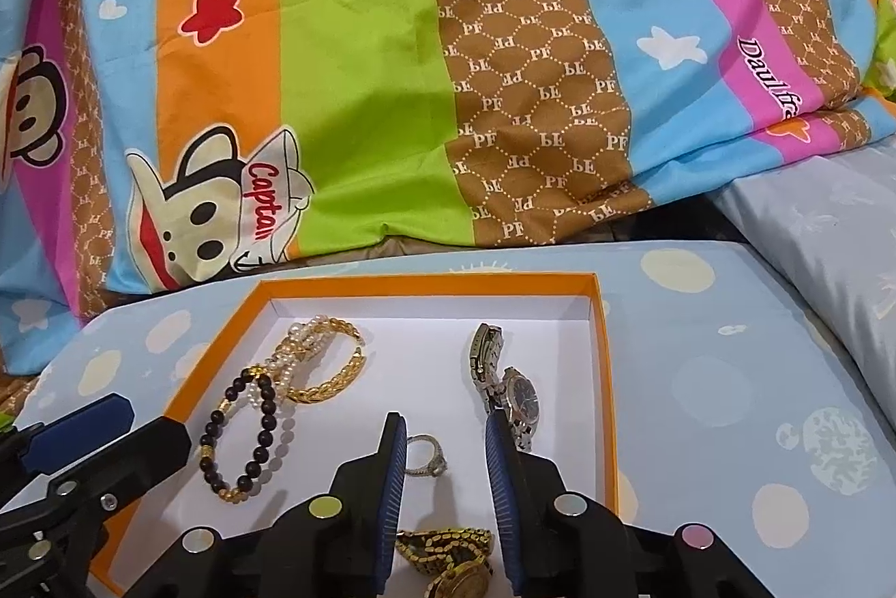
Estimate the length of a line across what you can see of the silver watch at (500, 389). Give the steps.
True size ≈ 2.2 cm
Edges: (482, 400), (524, 376)
Size in the image = √((524 - 482)² + (400 - 376)²) = 48 px
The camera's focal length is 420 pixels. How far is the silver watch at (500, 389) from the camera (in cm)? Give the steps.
Distance from the camera = focal length × true size / size in the image = 420 × 2.2 / 48 = 19.3 cm
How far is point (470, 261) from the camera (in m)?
0.292
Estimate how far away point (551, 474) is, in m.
0.090
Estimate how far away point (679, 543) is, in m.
0.062
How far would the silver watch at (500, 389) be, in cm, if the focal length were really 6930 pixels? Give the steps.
Distance from the camera = focal length × true size / size in the image = 6930 × 2.2 / 48 = 317.6 cm
